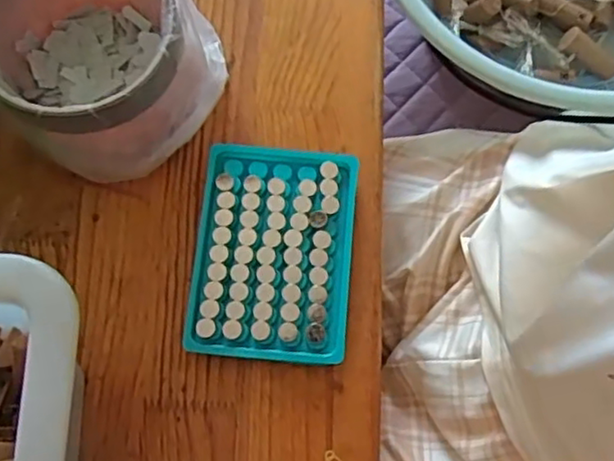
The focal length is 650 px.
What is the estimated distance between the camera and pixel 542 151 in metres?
0.45

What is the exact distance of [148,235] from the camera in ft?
1.37

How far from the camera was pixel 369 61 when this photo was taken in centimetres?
45.4

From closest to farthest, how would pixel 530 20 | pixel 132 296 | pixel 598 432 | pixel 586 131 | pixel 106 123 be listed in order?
pixel 598 432 < pixel 106 123 < pixel 132 296 < pixel 586 131 < pixel 530 20

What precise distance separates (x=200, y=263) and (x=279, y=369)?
8.1 cm

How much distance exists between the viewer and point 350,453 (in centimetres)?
37.6

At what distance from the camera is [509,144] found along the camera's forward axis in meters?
0.46

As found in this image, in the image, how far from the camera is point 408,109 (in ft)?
1.82

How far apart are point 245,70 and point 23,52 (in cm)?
14.1

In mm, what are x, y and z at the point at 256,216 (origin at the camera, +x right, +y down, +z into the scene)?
(-31, -8, 405)

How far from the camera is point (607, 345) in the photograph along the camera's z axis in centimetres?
28.6

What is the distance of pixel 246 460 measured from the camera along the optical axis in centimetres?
37.5

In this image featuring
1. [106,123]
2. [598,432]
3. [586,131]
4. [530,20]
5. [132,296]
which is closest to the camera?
[598,432]

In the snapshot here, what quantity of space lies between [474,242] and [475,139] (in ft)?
0.37

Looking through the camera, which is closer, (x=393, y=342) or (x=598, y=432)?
(x=598, y=432)

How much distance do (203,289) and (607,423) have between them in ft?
0.76

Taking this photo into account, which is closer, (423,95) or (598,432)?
(598,432)

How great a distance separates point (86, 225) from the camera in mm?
418

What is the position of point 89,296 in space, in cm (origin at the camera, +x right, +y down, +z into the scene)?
(-13.3, 4.1, 40.3)

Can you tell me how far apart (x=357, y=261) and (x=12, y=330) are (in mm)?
198

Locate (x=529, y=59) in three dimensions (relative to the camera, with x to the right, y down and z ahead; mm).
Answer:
(179, -137, 523)

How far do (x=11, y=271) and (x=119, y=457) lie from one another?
0.15 metres

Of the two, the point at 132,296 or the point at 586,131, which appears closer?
the point at 132,296
